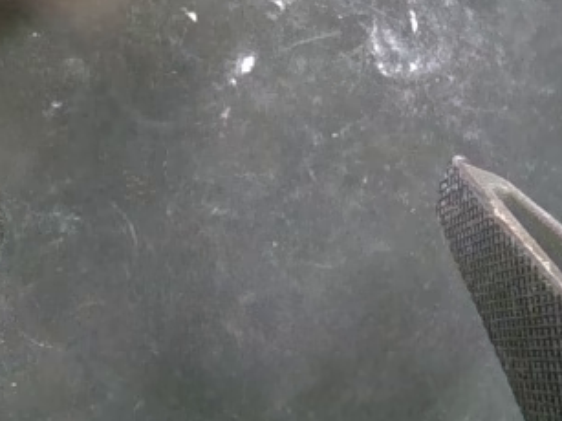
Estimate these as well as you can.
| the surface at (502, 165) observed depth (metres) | 0.35 |
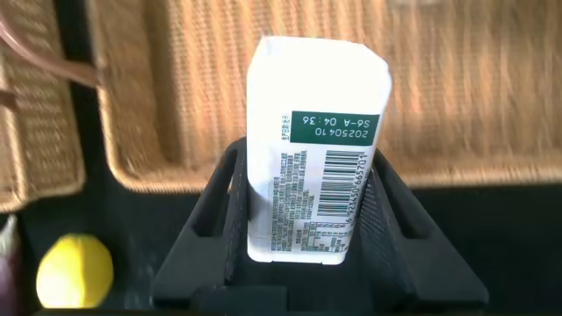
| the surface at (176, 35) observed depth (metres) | 0.28 |
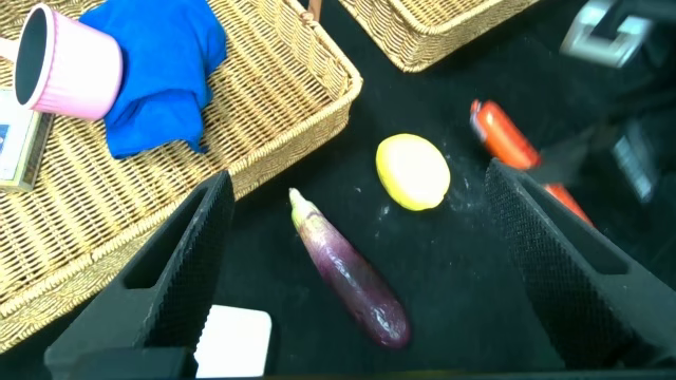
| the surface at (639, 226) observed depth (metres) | 0.39 |
